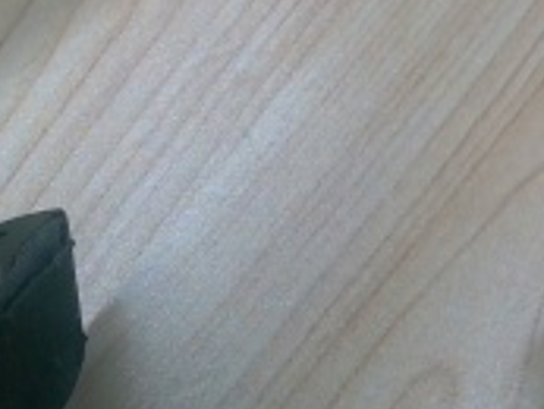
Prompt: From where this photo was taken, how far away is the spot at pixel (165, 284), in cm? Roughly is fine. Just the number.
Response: 11

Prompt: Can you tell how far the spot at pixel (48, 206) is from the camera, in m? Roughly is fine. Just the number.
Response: 0.11

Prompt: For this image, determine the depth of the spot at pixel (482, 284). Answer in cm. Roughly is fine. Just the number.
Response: 10

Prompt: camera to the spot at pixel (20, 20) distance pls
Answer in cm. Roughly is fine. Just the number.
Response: 13

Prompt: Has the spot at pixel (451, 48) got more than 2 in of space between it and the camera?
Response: Yes

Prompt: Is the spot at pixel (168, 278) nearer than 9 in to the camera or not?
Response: Yes

